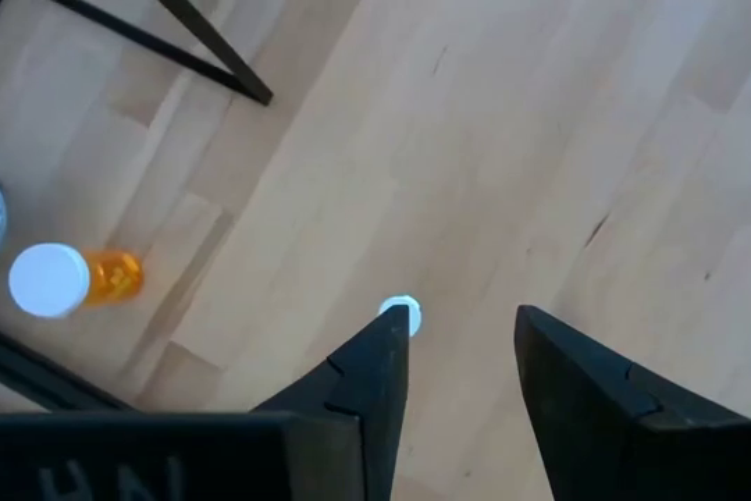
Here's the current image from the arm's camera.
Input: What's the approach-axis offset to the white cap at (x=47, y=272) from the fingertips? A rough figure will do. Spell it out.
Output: Fifteen centimetres.
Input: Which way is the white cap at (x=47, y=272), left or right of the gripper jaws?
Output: Left.
